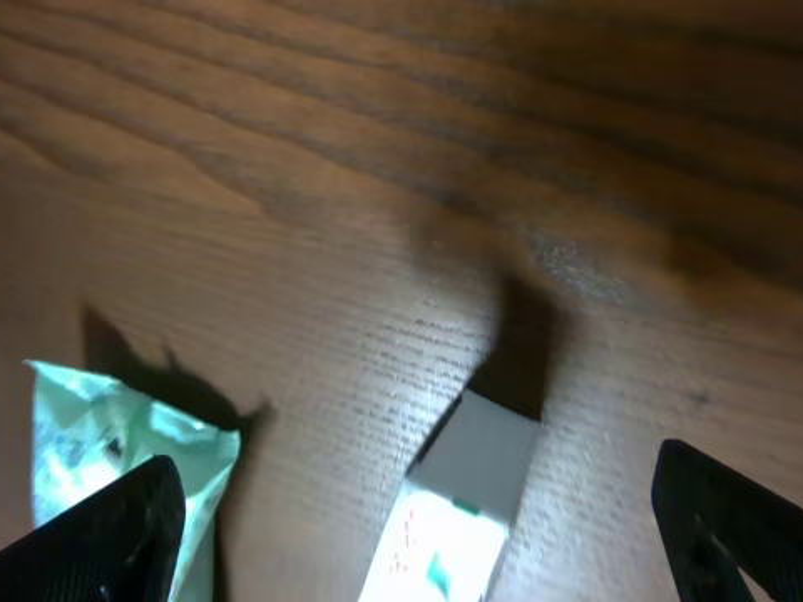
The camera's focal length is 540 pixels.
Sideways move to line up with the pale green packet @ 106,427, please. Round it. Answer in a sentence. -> The sideways correction needed to align the end effector with the pale green packet @ 106,427 is 10 centimetres to the left.
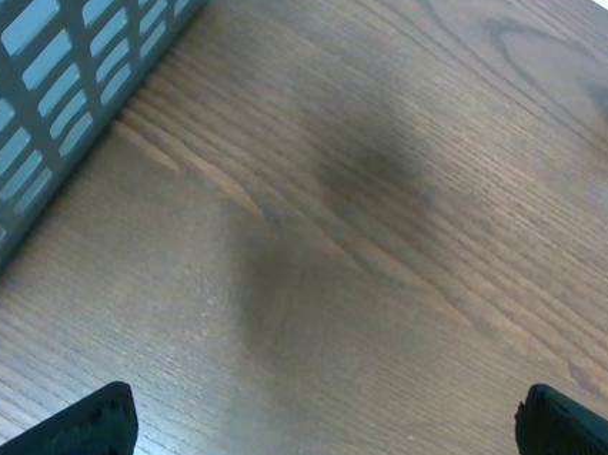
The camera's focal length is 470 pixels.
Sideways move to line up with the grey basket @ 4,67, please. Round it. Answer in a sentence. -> The sideways correction needed to align the end effector with the grey basket @ 4,67 is 11 centimetres to the left.
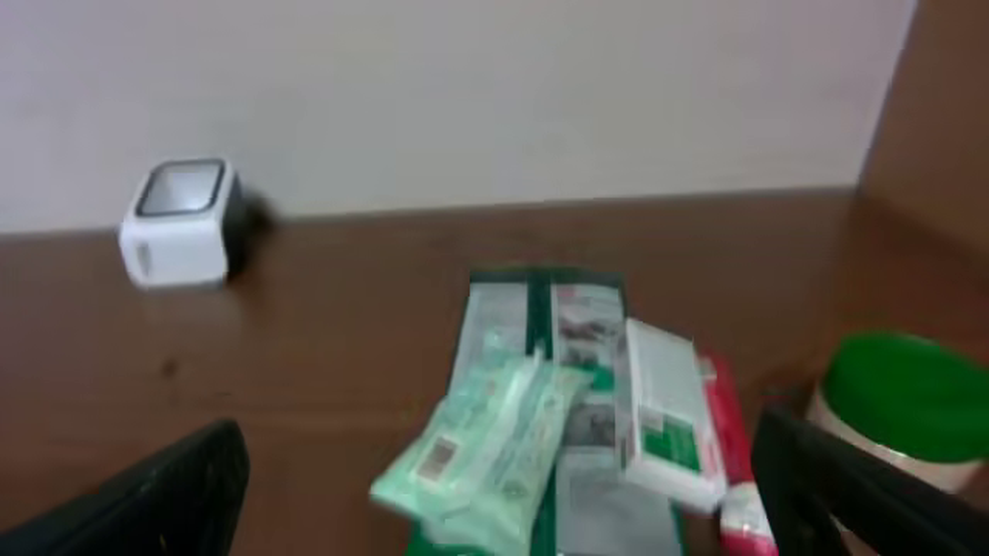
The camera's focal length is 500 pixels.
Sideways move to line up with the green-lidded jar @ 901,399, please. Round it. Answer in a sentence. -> The sideways correction needed to align the end effector with the green-lidded jar @ 901,399 is 19 centimetres to the right.
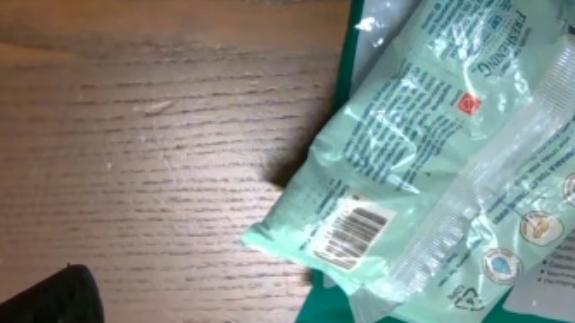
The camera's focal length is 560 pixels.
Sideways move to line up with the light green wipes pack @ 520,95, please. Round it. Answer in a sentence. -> The sideways correction needed to align the end effector with the light green wipes pack @ 520,95 is 4 centimetres to the right.
